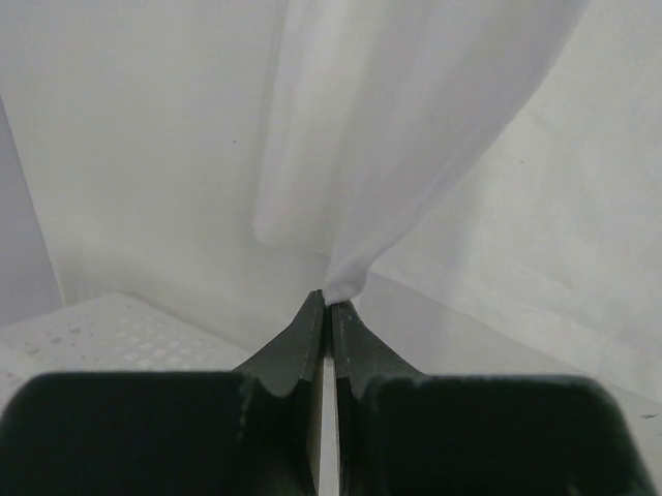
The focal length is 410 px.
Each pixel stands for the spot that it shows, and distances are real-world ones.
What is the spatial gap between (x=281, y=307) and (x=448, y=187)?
0.438 feet

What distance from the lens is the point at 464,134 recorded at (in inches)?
7.09

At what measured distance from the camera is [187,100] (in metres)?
0.22

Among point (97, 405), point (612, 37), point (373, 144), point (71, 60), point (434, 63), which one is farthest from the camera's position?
point (71, 60)

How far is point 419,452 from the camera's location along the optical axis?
3.1 centimetres

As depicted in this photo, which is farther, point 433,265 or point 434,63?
point 433,265

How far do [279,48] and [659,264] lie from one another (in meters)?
0.19

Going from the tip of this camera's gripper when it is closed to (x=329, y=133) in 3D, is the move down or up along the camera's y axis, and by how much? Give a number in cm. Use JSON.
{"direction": "up", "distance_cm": 7.8}

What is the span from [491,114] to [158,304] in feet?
0.86

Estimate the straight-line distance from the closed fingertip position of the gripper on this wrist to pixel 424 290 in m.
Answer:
0.09

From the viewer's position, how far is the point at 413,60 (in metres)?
0.17

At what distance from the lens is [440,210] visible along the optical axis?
7.83 inches

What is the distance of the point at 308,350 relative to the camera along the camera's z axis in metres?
0.09

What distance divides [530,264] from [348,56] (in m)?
0.13

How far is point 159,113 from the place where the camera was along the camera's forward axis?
23.1 centimetres

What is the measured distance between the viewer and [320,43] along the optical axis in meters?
0.18

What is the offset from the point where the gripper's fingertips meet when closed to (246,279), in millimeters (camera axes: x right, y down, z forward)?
(-52, -2, 120)

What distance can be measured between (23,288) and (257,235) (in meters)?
0.23

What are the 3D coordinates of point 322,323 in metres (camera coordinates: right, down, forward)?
(-0.002, 0.020, 0.121)

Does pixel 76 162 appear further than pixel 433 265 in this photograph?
Yes

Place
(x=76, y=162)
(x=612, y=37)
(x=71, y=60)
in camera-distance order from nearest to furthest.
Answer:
(x=612, y=37) < (x=71, y=60) < (x=76, y=162)

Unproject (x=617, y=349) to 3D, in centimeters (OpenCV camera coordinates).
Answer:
(14.3, 4.6, 19.9)

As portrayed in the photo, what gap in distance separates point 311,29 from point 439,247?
118 millimetres

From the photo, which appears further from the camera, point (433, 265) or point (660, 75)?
point (433, 265)

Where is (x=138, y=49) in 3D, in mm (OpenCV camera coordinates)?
(-100, -110, 216)

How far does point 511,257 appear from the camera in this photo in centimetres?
19.6

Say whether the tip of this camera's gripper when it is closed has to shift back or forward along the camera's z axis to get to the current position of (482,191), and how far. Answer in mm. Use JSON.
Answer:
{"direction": "forward", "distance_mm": 37}
